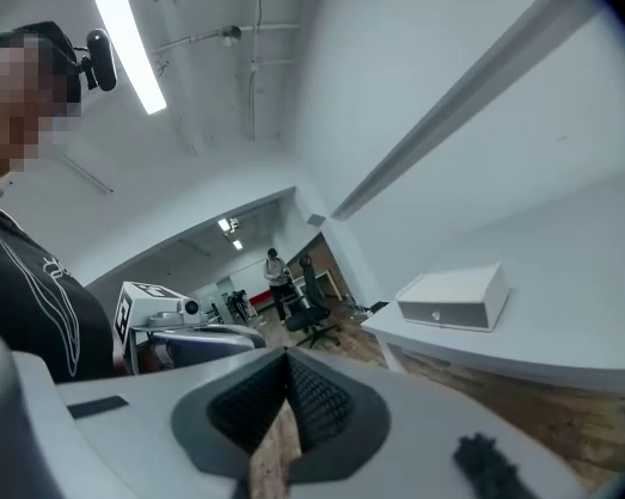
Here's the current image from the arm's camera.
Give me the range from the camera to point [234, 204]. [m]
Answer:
2.135 meters.
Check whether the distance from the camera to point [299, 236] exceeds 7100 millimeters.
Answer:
No.
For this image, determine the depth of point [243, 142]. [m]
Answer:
2.326 meters.
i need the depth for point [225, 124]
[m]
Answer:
2.041 meters.
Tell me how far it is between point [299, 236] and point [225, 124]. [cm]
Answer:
248.6 centimeters.
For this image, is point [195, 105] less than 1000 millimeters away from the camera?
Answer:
No.
